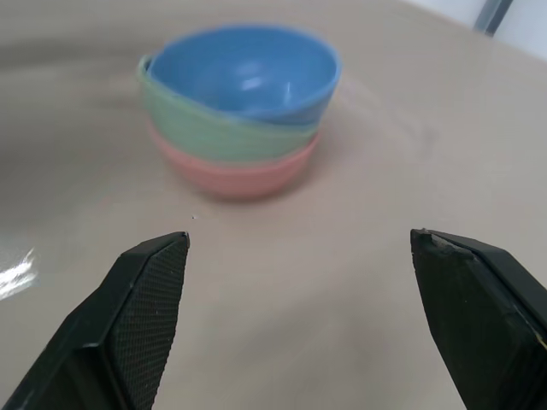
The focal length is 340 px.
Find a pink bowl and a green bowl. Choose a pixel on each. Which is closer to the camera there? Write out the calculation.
Pink bowl: at (259, 179), depth ≈ 23.8 cm
Green bowl: at (208, 134), depth ≈ 21.0 cm
Comparison: 21.0 < 23.8
Answer: green bowl
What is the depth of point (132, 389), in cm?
6.3
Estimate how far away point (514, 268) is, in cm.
6.8
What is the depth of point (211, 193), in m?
0.266
